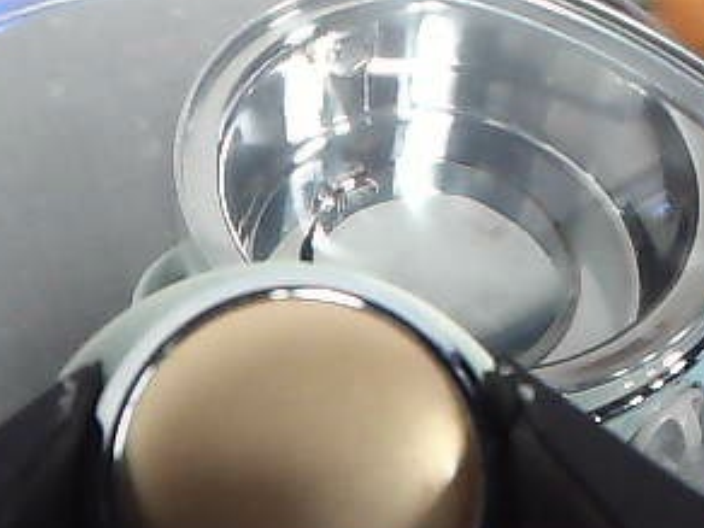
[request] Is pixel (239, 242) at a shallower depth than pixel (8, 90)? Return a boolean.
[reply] True
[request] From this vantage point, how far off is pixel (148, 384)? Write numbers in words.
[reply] Eleven centimetres
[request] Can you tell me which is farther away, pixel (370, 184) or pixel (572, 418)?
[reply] Pixel (370, 184)
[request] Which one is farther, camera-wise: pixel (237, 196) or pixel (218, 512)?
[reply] Pixel (237, 196)
